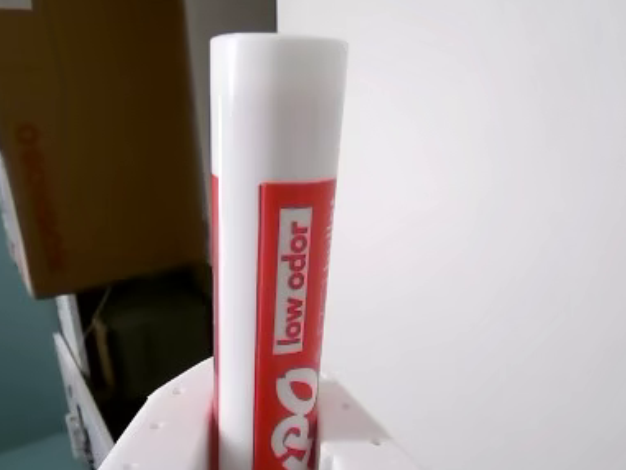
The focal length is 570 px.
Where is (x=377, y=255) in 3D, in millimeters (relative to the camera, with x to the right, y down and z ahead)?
(44, 14, 402)

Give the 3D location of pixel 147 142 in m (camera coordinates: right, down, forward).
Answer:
(-0.229, -0.129, 0.783)

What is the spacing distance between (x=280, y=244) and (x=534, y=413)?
0.262 metres

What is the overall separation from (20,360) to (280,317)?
354.1 centimetres

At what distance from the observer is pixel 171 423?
0.339 ft

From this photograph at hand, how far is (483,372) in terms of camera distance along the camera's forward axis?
33.3 centimetres

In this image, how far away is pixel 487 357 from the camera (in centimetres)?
33.0

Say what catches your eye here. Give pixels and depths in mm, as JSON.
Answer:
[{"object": "red marker", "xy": [275, 313], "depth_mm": 96}]

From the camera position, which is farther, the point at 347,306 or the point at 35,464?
the point at 35,464

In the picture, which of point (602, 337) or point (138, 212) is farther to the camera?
point (138, 212)

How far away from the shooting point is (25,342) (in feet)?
10.194

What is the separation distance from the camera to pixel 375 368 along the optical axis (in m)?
0.435

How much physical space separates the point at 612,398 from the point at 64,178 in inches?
26.54

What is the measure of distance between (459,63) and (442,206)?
3.02 inches

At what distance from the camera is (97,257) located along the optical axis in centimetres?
77.7

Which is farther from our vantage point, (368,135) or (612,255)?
(368,135)

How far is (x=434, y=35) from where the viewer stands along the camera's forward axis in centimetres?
31.4

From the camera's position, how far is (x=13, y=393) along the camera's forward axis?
3158mm
